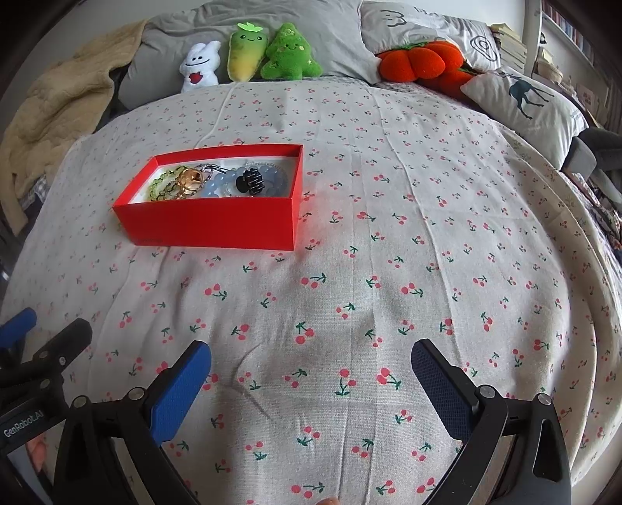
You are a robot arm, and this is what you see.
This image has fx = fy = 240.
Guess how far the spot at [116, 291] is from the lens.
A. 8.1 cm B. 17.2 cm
B
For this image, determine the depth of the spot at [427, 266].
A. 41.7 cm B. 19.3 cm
B
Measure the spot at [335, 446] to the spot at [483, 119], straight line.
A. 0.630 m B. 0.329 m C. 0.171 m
A
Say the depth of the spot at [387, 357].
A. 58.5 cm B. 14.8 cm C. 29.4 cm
B
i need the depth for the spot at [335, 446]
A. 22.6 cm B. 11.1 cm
B
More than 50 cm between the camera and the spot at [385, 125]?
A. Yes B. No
B
